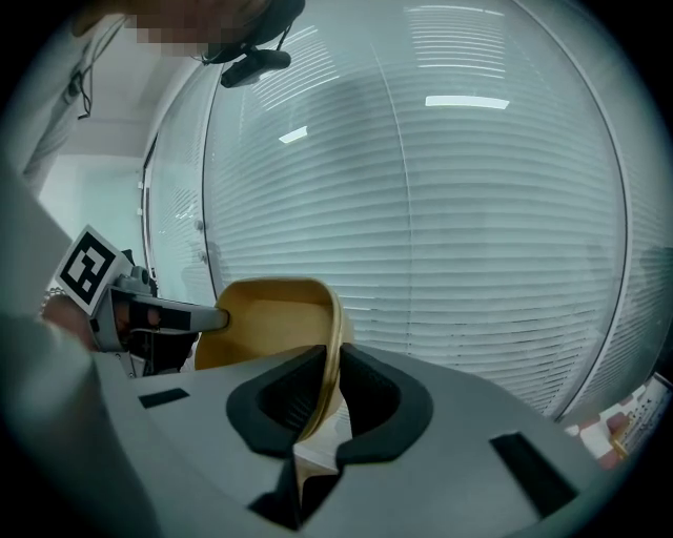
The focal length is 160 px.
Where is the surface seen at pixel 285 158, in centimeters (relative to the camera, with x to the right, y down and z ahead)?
(-10.2, -21.7, 27.7)

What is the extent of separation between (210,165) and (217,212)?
0.544 feet

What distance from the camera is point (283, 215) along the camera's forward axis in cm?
30.1

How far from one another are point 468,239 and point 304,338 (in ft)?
0.829

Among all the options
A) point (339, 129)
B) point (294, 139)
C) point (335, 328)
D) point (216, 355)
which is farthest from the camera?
point (294, 139)

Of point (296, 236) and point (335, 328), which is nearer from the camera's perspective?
point (335, 328)

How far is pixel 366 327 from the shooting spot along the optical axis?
28.1 centimetres

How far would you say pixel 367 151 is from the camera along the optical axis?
22.2 centimetres

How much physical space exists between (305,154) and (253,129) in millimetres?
194

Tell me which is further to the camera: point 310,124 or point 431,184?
point 310,124

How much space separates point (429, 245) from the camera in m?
0.216

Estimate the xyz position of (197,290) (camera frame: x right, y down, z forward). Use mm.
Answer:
(-525, 95, 485)

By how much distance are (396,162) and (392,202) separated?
0.064 meters

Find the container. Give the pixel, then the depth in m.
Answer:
(267, 322), 0.155 m

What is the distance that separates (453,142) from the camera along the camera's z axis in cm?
16.8

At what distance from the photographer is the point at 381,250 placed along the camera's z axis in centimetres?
24.5

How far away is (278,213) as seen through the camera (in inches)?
12.01

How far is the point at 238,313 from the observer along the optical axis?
0.532ft
